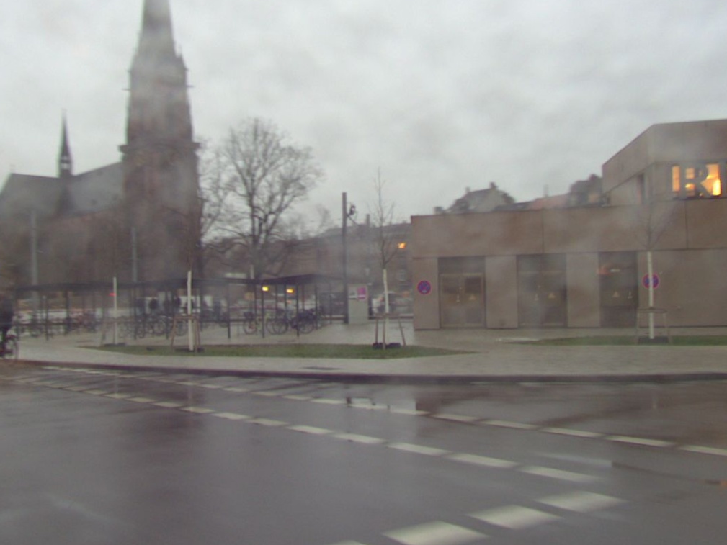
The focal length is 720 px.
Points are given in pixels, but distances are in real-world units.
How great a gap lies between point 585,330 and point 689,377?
50.3ft

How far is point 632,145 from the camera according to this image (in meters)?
31.9

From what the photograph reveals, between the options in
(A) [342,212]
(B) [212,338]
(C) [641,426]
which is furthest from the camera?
(A) [342,212]

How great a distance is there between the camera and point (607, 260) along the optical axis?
29086 millimetres

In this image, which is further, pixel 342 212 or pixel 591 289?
pixel 342 212

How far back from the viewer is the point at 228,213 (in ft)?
257

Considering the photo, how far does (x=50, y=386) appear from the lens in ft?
39.5

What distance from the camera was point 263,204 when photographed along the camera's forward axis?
73.7 m

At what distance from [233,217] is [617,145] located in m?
48.8

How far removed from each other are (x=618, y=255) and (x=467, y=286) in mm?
5697

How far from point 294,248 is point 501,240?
156 feet

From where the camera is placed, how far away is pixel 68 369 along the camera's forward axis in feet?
52.7

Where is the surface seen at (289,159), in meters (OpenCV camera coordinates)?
(-8.03, -11.70, 76.19)

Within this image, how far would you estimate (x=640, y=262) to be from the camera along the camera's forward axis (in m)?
28.6

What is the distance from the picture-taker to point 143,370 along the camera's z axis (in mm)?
15133

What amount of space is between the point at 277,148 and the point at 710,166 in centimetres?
5229

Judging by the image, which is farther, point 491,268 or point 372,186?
point 491,268

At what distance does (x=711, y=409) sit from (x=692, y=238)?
608cm

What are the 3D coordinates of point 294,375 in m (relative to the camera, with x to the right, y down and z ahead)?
(-1.33, 1.90, 13.55)

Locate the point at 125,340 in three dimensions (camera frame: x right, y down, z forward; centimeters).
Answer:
(-1075, 298, 3137)

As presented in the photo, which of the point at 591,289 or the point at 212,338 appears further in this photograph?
the point at 212,338

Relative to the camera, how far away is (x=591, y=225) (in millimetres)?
28845

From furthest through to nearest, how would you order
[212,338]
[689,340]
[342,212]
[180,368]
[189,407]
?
[342,212] > [212,338] > [689,340] > [189,407] > [180,368]
